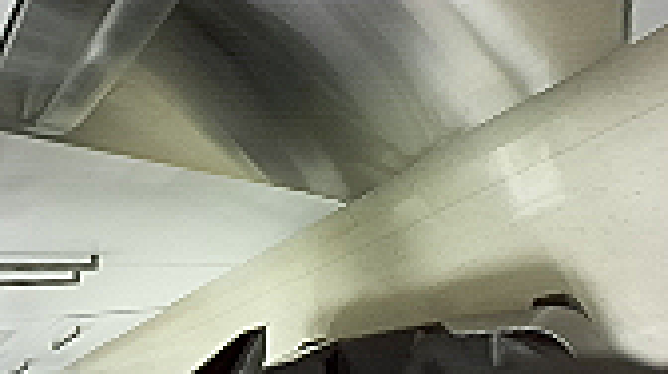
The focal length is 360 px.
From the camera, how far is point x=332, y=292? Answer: 103.0 centimeters
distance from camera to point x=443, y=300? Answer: 83.3 centimeters
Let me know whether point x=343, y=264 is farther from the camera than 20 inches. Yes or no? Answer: yes
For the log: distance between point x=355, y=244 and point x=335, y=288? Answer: 14.0 centimeters
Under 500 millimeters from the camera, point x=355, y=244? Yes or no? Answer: no
